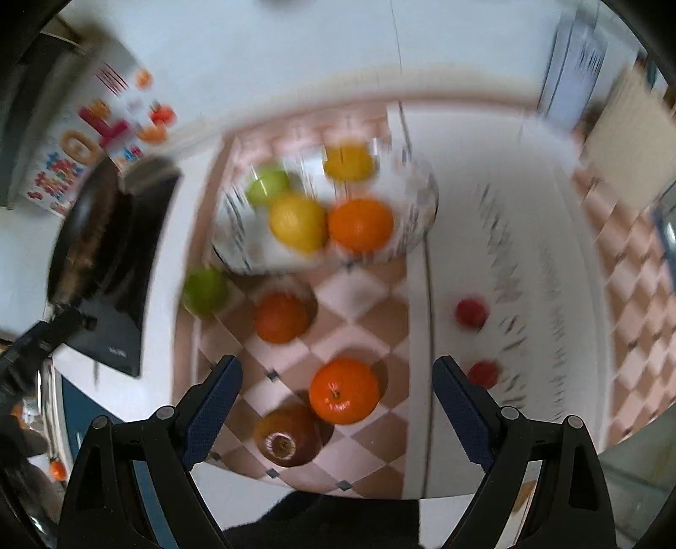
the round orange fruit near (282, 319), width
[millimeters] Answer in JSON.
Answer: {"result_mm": 51}
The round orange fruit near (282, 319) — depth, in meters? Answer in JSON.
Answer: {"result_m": 0.233}
